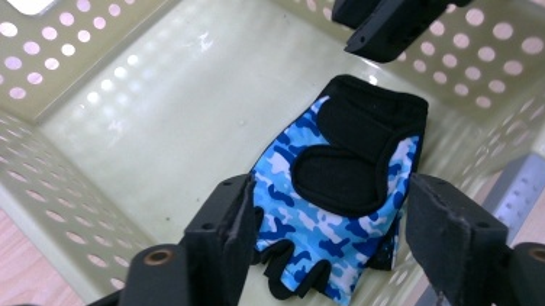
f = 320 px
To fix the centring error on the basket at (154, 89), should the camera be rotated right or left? Left
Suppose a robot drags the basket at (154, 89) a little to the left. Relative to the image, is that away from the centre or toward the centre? Away from the centre
